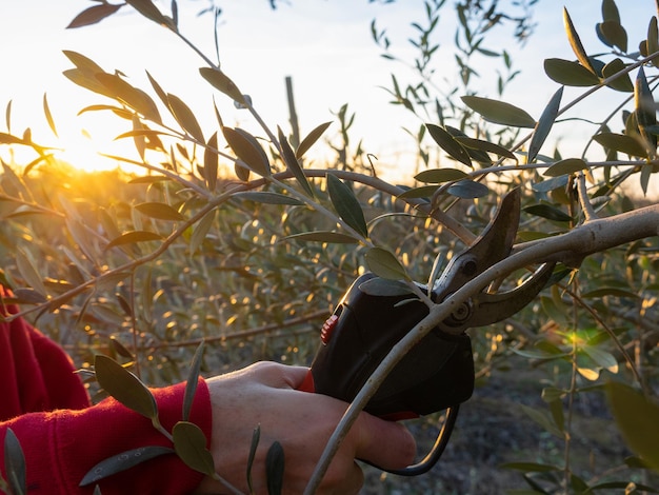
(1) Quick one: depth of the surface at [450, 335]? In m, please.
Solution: About 0.668 metres.
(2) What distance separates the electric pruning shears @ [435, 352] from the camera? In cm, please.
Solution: About 68.2 centimetres.
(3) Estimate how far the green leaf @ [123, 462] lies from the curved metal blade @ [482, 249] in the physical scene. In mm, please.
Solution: About 255 millimetres.
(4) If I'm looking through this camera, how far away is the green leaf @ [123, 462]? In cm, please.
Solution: About 62.7 centimetres.
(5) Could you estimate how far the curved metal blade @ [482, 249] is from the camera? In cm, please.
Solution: About 62.5 centimetres.
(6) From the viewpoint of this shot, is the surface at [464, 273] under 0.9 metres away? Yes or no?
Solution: Yes.
